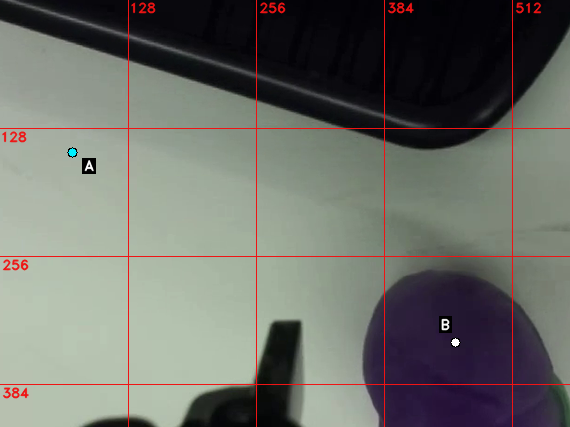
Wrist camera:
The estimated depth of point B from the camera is 210 mm.
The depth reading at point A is 297 mm.
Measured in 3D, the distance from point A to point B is 179 mm.
